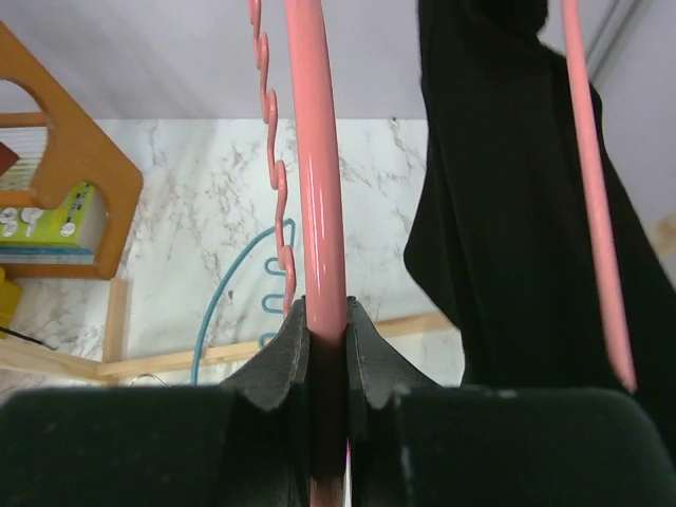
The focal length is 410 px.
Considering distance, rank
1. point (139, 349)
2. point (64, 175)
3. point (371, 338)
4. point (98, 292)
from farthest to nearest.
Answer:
point (98, 292), point (139, 349), point (64, 175), point (371, 338)

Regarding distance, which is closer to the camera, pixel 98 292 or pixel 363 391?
pixel 363 391

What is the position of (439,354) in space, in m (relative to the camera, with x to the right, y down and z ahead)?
(0.130, 0.125, 0.514)

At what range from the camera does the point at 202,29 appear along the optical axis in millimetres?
571

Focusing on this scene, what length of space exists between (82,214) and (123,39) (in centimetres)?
26.3

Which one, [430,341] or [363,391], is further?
[430,341]

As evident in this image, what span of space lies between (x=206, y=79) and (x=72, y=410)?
70.7 centimetres

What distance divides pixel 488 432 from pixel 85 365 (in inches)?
22.24

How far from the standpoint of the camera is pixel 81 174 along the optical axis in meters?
0.54

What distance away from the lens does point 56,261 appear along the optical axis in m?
0.62

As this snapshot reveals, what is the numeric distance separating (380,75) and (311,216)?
565 mm

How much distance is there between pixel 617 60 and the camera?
1.654 feet

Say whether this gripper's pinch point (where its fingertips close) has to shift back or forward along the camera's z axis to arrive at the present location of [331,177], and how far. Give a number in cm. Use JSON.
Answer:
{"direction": "back", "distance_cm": 3.8}

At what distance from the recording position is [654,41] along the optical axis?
0.45 m

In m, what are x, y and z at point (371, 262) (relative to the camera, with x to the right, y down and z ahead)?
(0.049, 0.011, 0.578)

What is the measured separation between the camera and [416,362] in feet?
1.69

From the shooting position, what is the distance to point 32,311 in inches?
23.99

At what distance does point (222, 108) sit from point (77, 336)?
1.392ft

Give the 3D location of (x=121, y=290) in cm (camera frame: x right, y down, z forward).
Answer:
(-31.1, 5.3, 59.6)

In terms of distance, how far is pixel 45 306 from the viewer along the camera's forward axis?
609mm

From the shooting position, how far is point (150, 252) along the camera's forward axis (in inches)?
24.71

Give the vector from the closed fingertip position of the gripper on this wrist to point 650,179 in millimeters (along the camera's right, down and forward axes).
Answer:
(362, -107, 319)

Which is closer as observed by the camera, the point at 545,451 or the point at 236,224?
the point at 545,451

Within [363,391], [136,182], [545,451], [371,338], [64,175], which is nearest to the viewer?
[545,451]

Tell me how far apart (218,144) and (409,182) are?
0.33 metres

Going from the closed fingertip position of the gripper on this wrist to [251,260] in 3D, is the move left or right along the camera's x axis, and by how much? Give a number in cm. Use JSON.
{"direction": "left", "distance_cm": 12.0}

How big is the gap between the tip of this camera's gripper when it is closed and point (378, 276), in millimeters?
424
